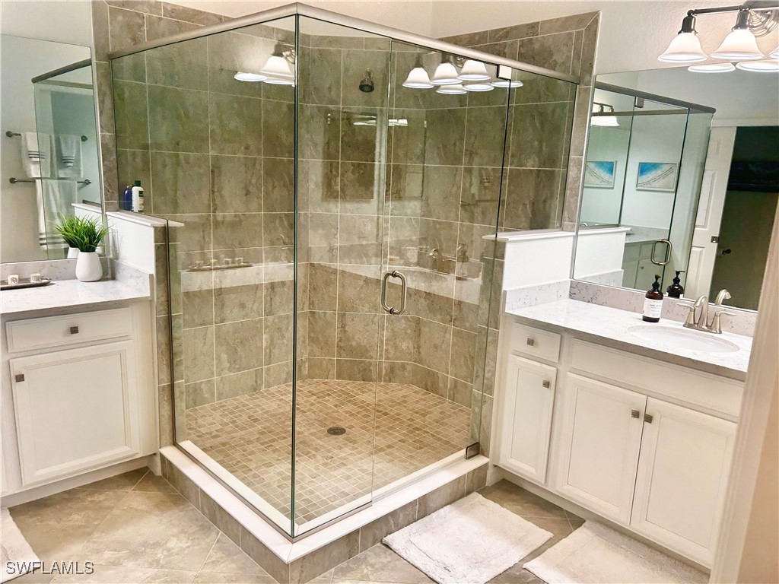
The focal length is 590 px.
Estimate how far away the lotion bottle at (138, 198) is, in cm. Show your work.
Opposite edges: (137, 180), (137, 212)
True span ≈ 16.4 cm
Apparent span = 212 − 180 = 32 px
Depth = focal length × true span ÷ apparent span = 590 × 16.4 ÷ 32 = 302.4 cm
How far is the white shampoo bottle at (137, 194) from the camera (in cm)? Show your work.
Opposite edges: (137, 180), (138, 212)
True span ≈ 16.6 cm
Apparent span = √((138 − 137)² + (212 − 180)²) = 32 px
Depth = focal length × true span ÷ apparent span = 590 × 16.6 ÷ 32 = 306.1 cm
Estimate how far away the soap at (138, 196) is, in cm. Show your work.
Opposite edges: (137, 180), (137, 212)
True span ≈ 16.5 cm
Apparent span = 212 − 180 = 32 px
Depth = focal length × true span ÷ apparent span = 590 × 16.5 ÷ 32 = 304.2 cm
